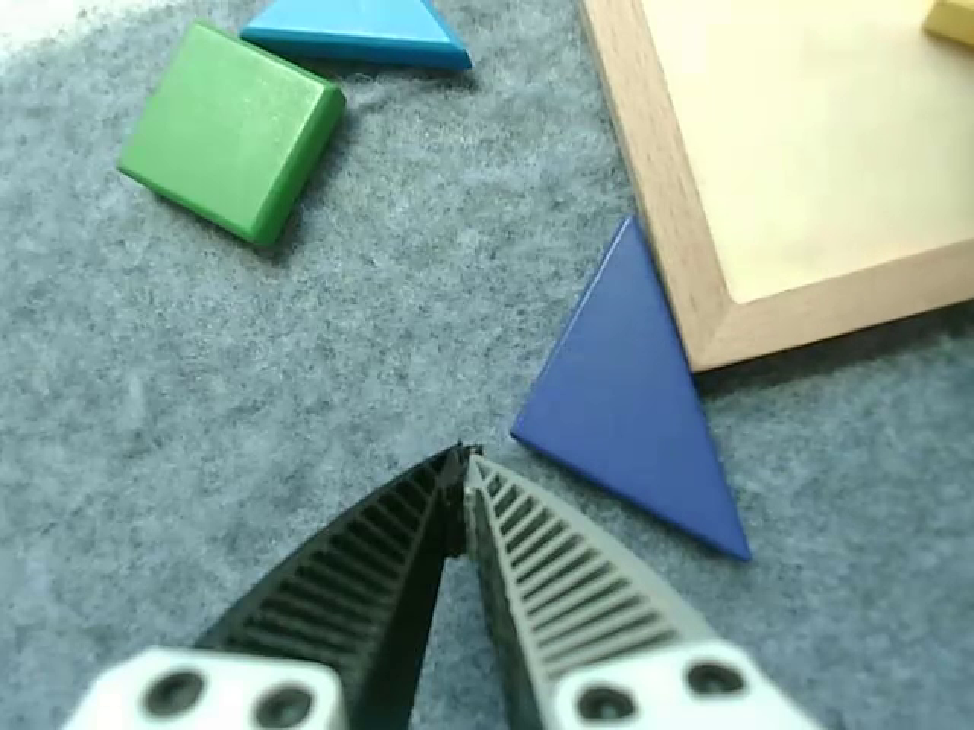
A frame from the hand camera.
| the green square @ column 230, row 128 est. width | 0.035 m |
